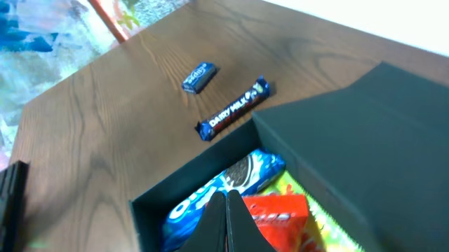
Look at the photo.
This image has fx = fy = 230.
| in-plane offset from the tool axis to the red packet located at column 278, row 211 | 6 centimeters right / 10 centimeters down |
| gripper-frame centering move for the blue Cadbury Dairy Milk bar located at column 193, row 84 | 6 centimeters left / 5 centimeters down |
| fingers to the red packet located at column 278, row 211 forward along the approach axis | 10 centimeters |
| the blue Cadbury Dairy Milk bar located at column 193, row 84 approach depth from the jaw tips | 38 centimeters |
